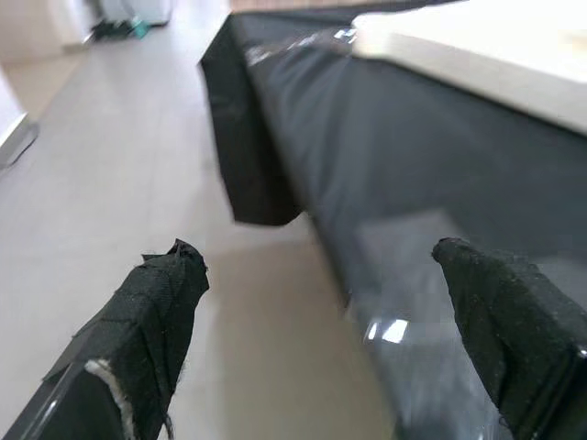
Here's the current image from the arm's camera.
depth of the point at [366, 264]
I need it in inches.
7.6 inches.
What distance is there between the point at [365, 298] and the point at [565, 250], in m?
0.108 meters.
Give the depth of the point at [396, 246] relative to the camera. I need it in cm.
19.8 centimeters.
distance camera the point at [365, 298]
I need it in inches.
7.0 inches.
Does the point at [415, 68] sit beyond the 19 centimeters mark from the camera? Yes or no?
Yes.
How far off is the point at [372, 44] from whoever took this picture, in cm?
43.9 centimeters.
